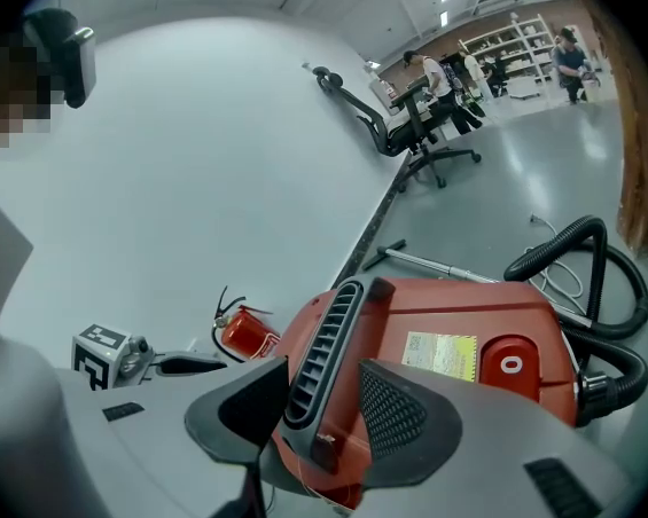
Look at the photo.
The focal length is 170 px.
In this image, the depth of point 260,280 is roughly 0.64 meters.
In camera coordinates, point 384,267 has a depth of 0.83 meters.
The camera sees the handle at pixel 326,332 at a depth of 0.11 meters.
